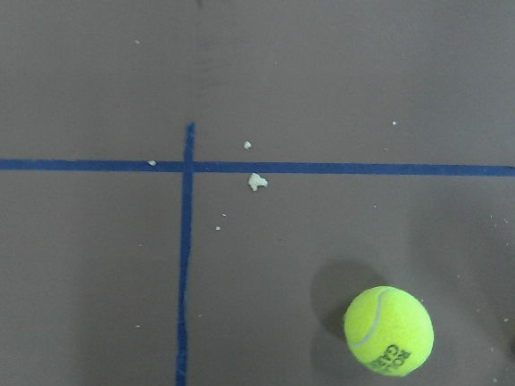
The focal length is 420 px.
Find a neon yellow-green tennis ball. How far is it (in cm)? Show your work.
Location: (389, 332)
Opposite edges: (359, 361), (418, 301)
Span in pixels = √((418 - 359)² + (361 - 301)²) = 84 px
Real span ≈ 6.7 cm
Depth = focal length · real span / span in pixels = 420 · 6.7 / 84 = 33.5 cm
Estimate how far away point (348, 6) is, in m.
0.377
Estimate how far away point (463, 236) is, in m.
0.380
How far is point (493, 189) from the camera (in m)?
0.383
